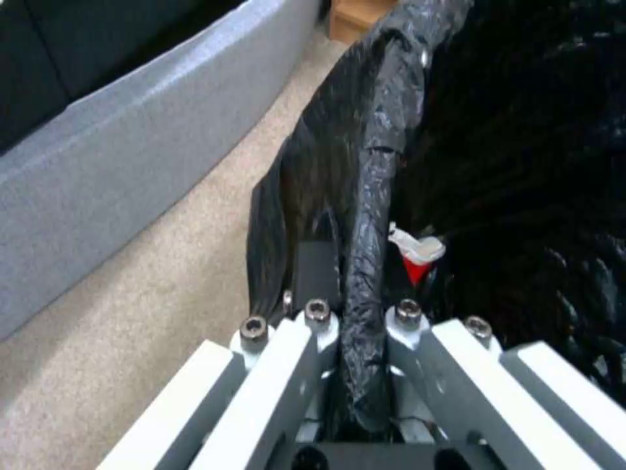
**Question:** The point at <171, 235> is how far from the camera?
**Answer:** 0.545 m.

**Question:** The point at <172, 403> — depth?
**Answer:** 0.069 m.

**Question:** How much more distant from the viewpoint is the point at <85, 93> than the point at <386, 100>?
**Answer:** 0.293 m.

